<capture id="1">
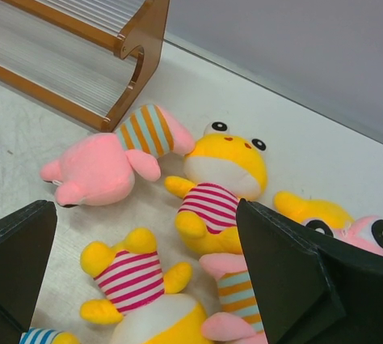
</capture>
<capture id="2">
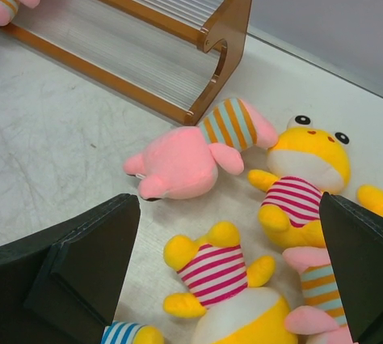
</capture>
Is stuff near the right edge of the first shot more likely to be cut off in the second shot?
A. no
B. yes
B
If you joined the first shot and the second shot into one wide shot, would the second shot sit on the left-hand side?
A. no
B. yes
B
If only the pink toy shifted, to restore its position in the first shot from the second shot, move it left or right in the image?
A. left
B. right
A
